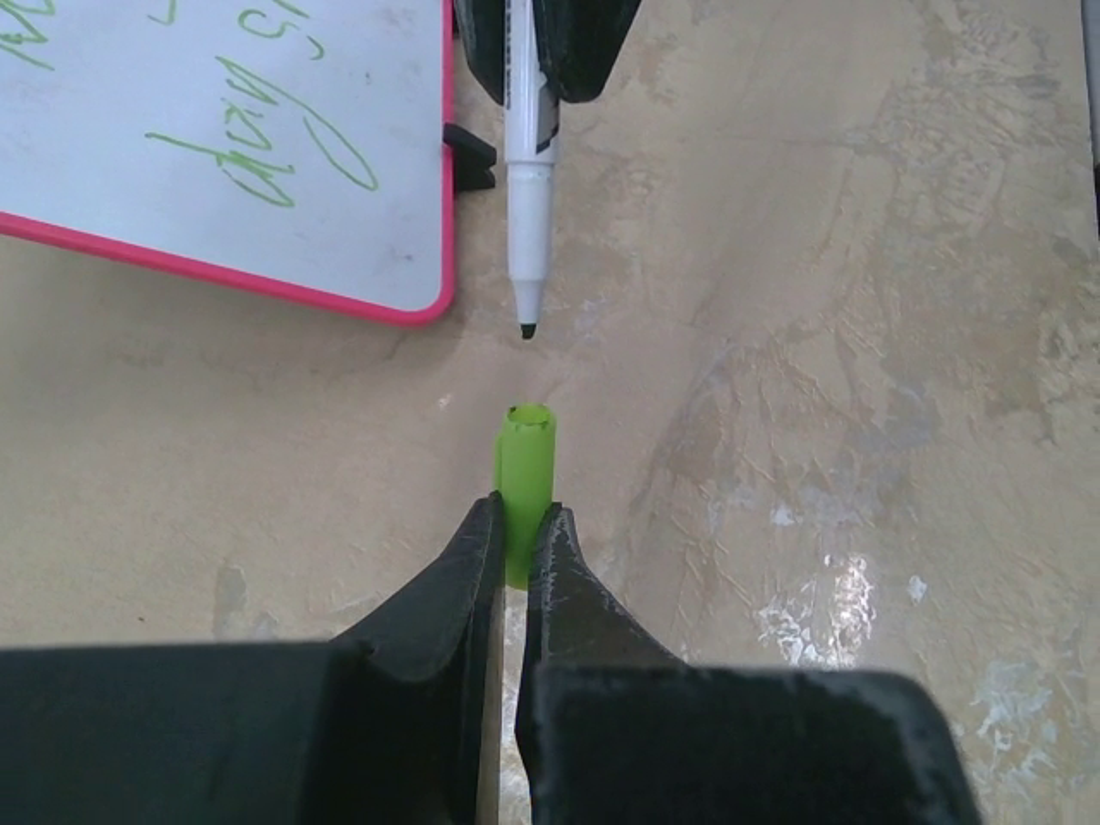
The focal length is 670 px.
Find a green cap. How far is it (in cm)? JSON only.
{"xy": [525, 466], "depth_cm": 13.5}
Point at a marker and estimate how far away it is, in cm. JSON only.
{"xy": [530, 191], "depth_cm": 12.0}
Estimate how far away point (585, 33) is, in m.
0.109
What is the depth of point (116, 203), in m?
0.247
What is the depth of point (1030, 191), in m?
0.337
